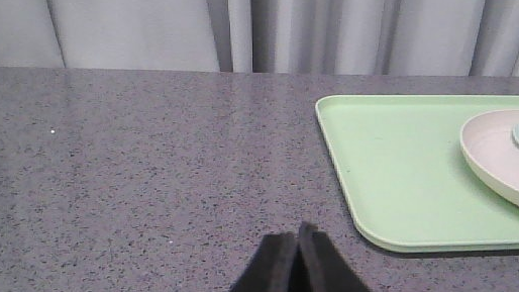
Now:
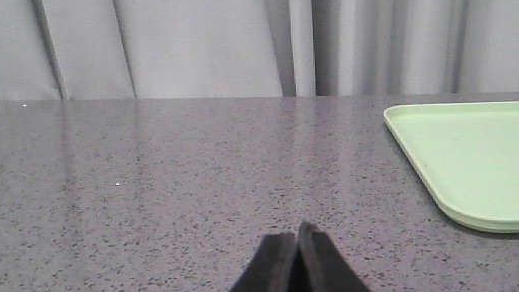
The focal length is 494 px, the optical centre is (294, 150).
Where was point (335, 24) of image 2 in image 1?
[274, 1]
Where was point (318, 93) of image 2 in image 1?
[255, 69]
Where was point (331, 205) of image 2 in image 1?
[260, 218]
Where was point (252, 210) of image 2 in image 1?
[186, 222]
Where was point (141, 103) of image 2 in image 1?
[71, 74]
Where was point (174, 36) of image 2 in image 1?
[105, 5]
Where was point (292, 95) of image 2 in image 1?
[229, 70]
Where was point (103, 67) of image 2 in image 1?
[28, 32]
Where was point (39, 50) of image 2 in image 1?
out of view
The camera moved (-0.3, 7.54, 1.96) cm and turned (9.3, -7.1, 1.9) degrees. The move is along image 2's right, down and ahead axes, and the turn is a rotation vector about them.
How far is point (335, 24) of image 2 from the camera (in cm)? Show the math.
Same point in image 1: (274, 1)
Lens distortion: small
Corrected for the turn = (274, 1) rotated by (-9.3, 7.1, -1.9) degrees = (332, 85)
Shift in y = 85 - 24 = 61 px
Pixels from centre = 85 - 150 = -65 px
Depth = (focal length * move down - pixels from centre * move ahead) / shift = (494 * 7.54 - (-65) * 1.96) / 61 = (3724.76 - (-127.4)) / 61 = 3852.16 / 61 = 63.2 cm
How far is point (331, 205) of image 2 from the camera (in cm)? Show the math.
Same point in image 1: (260, 218)
Lens distortion: small
Corrected for the turn = (260, 218) rotated by (-9.3, 7.1, -1.9) degrees = (325, 302)
Shift in y = 302 - 205 = 97 px
Pixels from centre = 302 - 150 = 152 px
Depth = (focal length * move down - pixels from centre * move ahead) / shift = (494 * 7.54 - 152 * 1.96) / 97 = (3724.76 - 297.92) / 97 = 3426.84 / 97 = 35.3 cm
